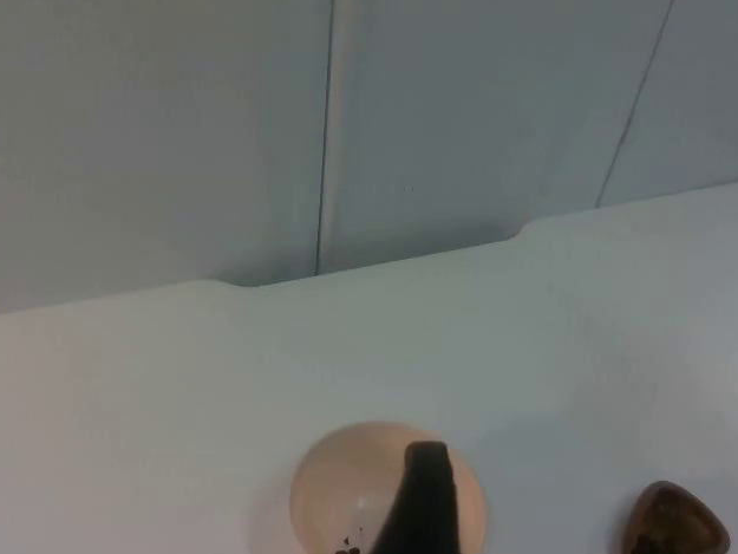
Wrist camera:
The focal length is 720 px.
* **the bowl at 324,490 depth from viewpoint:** 573 millimetres.
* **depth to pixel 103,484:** 588 millimetres.
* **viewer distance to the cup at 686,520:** 601 millimetres.
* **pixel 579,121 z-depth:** 856 millimetres.
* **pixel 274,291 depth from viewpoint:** 790 millimetres.
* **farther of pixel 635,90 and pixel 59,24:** Pixel 635,90.
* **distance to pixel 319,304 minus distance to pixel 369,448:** 198 millimetres.
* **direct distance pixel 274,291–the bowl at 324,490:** 275 millimetres.
